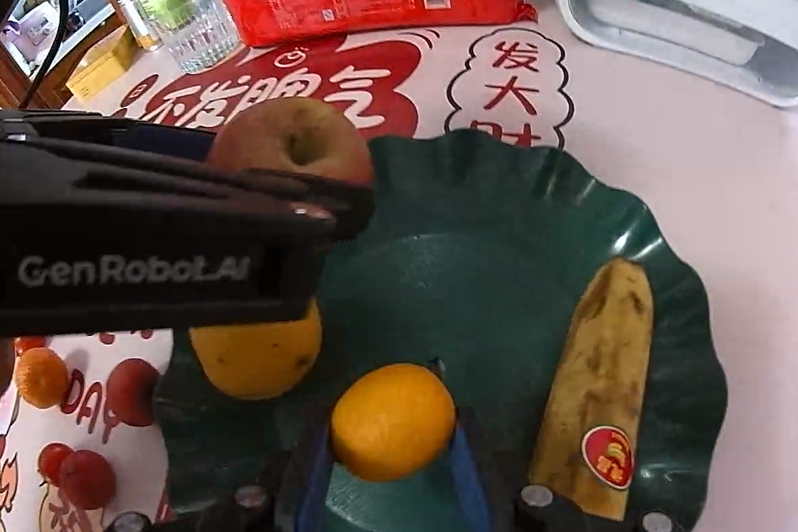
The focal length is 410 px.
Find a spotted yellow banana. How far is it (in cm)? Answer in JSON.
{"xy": [600, 372], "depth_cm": 12.0}
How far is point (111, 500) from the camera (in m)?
0.17
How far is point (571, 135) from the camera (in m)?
0.22
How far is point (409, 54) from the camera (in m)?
0.29
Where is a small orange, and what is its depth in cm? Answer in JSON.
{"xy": [393, 420], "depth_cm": 10.6}
